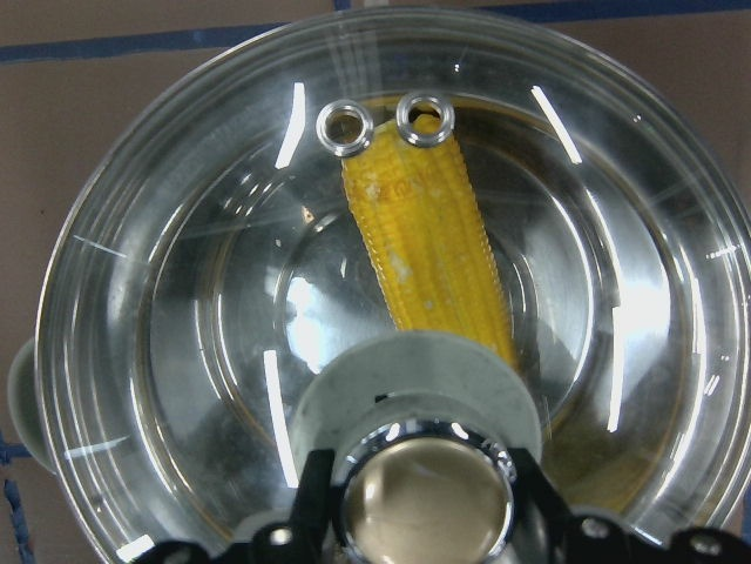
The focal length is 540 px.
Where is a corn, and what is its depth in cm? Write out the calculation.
Location: (411, 196)
Edges: (375, 269), (484, 235)
Apparent size = sqrt((484 - 375)^2 + (269 - 235)^2) = 114 px
Real size ≈ 4.9 cm
Depth = focal length * real size / apparent size = 540 * 4.9 / 114 = 23.2 cm
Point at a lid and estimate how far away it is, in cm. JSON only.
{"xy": [212, 279], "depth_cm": 25.1}
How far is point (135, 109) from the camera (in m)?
0.299
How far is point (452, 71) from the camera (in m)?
0.188
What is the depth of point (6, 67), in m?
0.295
